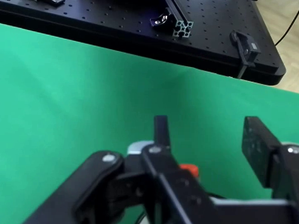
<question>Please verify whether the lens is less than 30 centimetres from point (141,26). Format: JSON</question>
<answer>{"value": false}</answer>
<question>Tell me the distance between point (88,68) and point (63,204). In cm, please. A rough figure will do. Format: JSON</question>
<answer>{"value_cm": 32}</answer>
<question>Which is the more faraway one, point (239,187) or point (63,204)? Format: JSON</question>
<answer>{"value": "point (239,187)"}</answer>
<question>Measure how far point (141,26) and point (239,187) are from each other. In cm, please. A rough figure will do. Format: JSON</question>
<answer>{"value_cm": 31}</answer>
